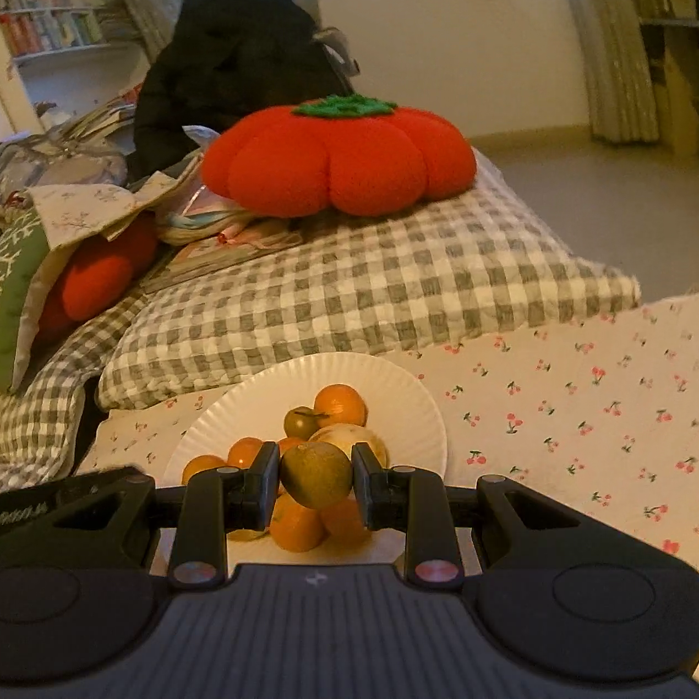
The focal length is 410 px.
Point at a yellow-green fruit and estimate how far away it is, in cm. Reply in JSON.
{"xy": [316, 471], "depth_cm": 12.9}
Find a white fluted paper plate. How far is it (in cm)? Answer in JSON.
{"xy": [402, 411], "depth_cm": 27.5}
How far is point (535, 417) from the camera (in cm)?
26.9
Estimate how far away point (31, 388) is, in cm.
46.5
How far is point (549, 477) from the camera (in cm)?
23.1
